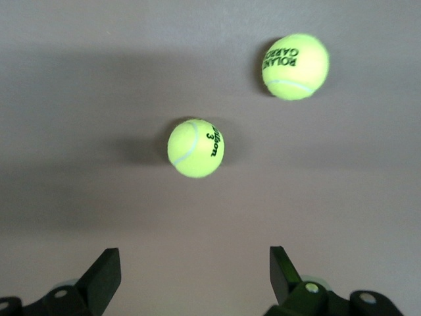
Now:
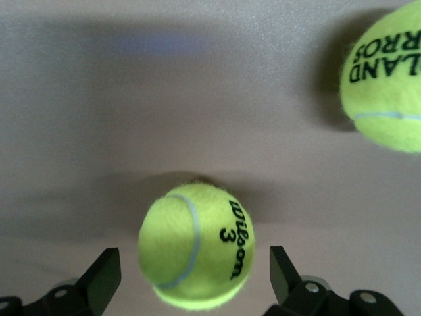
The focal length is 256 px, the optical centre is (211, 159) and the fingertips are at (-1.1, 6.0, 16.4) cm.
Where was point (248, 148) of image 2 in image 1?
[222, 104]
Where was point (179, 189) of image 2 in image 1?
[188, 120]
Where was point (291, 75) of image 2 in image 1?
[242, 66]
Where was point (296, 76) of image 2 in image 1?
[244, 67]
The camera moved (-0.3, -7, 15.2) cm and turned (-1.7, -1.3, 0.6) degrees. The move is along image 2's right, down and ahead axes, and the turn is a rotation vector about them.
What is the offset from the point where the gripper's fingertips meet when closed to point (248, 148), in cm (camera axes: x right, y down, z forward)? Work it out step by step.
Same point in image 1: (222, 104)
Lens distortion: small
Corrected for the turn = (222, 104) rotated by (1.7, 1.3, -0.6) degrees = (227, 96)
Shift in y = 96 - 148 = -52 px
Pixels from centre = 96 - 159 = -63 px
Depth = (focal length * move down - pixels from centre * move ahead) / shift = (256 * (-7) - (-63) * 15.2) / (-52) = (-1792 - (-957.6)) / (-52) = -834.4 / (-52) = 16.0 cm
Right of the camera = (x - centre x) * depth / focal length = (248 - 211) * 16.0 / 256 = 2.3 cm
Down from the camera = (y - centre y) * depth / focal length = (148 - 159) * 16.0 / 256 = -0.7 cm
From the fingertips = (right, down, depth) - fingertips = (2.3, -0.7, 16.0) - (-1.1, 6.0, 16.4) = (3.4, -6.7, -0.4) cm
Between the fingers? no
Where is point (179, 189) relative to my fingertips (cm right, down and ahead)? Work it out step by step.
Same point in image 1: (188, 120)
Lens distortion: small
Corrected for the turn = (188, 120) rotated by (1.7, 1.3, -0.6) degrees = (193, 112)
Shift in y = 112 - 189 = -77 px
Pixels from centre = 112 - 159 = -47 px
Depth = (focal length * move down - pixels from centre * move ahead) / shift = (256 * (-7) - (-47) * 15.2) / (-77) = (-1792 - (-714.4)) / (-77) = -1077.6 / (-77) = 14.0 cm
Right of the camera = (x - centre x) * depth / focal length = (179 - 211) * 14.0 / 256 = -1.8 cm
Down from the camera = (y - centre y) * depth / focal length = (189 - 159) * 14.0 / 256 = 1.6 cm
From the fingertips = (right, down, depth) - fingertips = (-1.8, 1.6, 14.0) - (-1.1, 6.0, 16.4) = (-0.7, -4.4, -2.4) cm
Between the fingers? no
